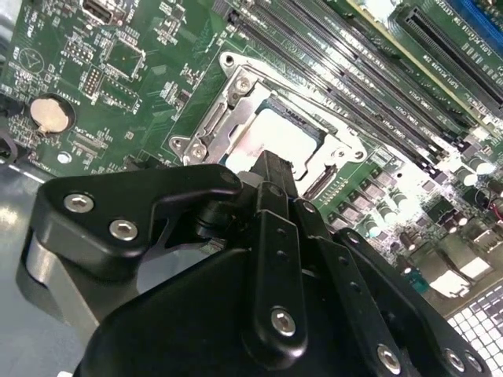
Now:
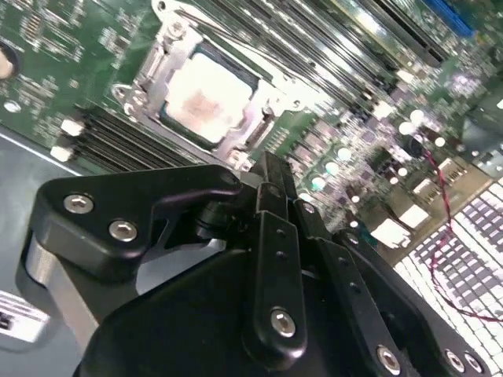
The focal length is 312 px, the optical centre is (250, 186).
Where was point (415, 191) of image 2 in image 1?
[474, 240]
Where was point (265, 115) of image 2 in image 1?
[326, 166]
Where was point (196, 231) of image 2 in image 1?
on the gripper
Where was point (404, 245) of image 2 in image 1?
[462, 295]
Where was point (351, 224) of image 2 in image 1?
[405, 270]
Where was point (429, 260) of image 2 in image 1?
[495, 315]
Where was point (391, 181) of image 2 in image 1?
[451, 231]
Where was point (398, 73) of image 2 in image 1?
[473, 131]
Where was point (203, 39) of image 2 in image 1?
[271, 95]
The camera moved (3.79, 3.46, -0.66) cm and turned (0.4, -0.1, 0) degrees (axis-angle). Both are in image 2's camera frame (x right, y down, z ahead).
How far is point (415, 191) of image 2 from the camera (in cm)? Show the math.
Match in image 1: (474, 240)
Lens distortion: small
With the camera's turn undone = (474, 240) rotated by (-0.4, 0.1, 0) degrees = (475, 242)
Disparity in x = 475 - 415 = 60 px
Pixels from centre = 475 - 250 = 225 px
Depth = (focal length * move right - pixels from centre * move ahead) / disparity = (312 * 3.79 - 225 * (-0.66)) / 60 = (1182.48 - (-148.5)) / 60 = 1330.98 / 60 = 22.2 cm
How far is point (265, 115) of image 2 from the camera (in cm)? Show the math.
Match in image 1: (326, 166)
Lens distortion: small
With the camera's turn undone = (326, 166) rotated by (-0.4, 0.1, 0) degrees = (327, 168)
Disparity in x = 327 - 265 = 62 px
Pixels from centre = 327 - 250 = 77 px
Depth = (focal length * move right - pixels from centre * move ahead) / disparity = (312 * 3.79 - 77 * (-0.66)) / 62 = (1182.48 - (-50.82)) / 62 = 1233.3 / 62 = 19.9 cm
